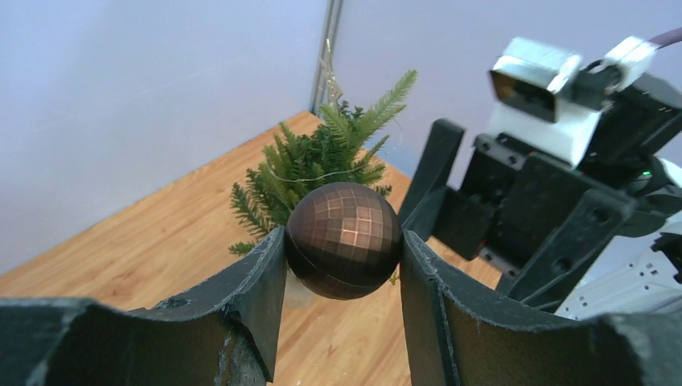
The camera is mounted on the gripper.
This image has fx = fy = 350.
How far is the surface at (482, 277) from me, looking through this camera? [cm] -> 79.2 cm.
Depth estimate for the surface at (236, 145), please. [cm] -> 89.5 cm.
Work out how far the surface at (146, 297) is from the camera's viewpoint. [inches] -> 23.8 in.
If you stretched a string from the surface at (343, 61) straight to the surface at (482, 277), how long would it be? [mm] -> 660 mm.
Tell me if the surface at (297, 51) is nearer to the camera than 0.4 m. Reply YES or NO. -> NO.
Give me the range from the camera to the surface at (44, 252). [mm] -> 615 mm.
